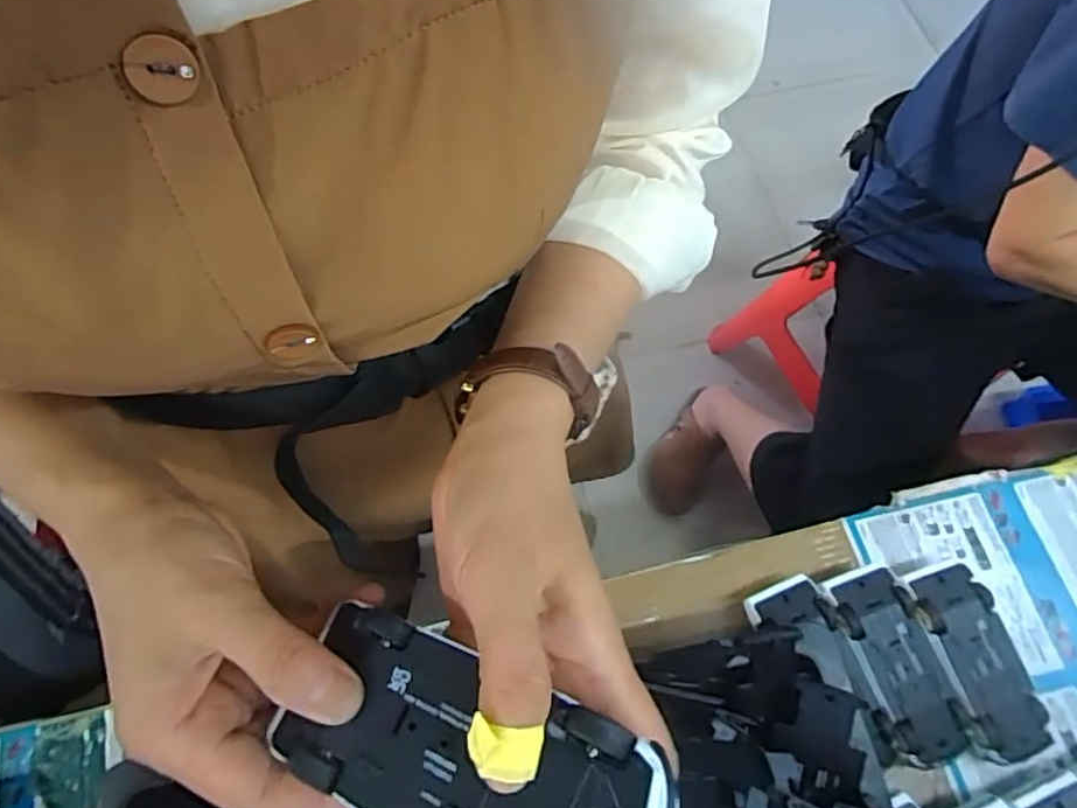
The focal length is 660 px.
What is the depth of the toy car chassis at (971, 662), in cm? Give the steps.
Edge pixels: (937, 570), (1023, 762)
Real span ~ 15.1 cm
Span in pixels = sqrt((1023 - 937)**2 + (762 - 570)**2) = 210 px
Depth = focal length * real span / span in pixels = 660 * 15.1 / 210 = 47.5 cm
